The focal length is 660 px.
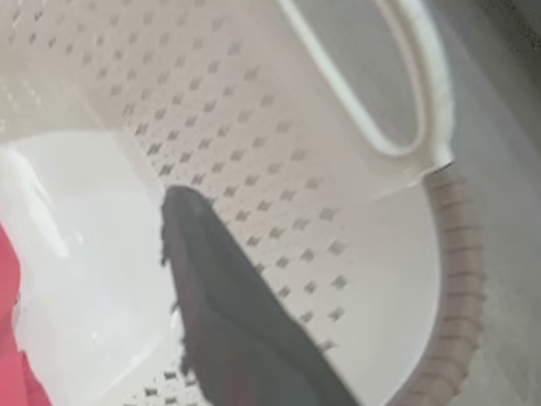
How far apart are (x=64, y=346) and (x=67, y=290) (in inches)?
1.04

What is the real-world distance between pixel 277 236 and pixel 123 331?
90 millimetres

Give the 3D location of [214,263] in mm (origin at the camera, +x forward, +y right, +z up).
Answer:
(94, -8, -8)

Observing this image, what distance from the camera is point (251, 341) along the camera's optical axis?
84 mm

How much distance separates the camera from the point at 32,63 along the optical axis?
31.9 centimetres

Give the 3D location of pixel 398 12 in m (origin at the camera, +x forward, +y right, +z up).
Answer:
(0.227, 0.039, 0.061)

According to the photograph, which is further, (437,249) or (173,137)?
(173,137)

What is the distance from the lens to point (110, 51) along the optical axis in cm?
31.3

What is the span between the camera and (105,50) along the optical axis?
12.36 inches

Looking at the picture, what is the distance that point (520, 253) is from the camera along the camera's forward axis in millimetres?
496

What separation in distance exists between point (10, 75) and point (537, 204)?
0.368 meters

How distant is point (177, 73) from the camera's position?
0.997 feet

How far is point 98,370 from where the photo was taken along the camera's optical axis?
0.311 metres

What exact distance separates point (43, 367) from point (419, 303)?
16.4 centimetres

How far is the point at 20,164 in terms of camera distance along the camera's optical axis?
12.37 inches

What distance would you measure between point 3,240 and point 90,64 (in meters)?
0.104

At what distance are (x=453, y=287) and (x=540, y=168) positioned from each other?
31.9 cm

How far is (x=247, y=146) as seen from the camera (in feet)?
0.977

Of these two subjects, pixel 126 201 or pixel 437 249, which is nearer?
pixel 437 249

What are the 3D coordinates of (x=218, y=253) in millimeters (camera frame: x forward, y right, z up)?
(96, -7, -7)
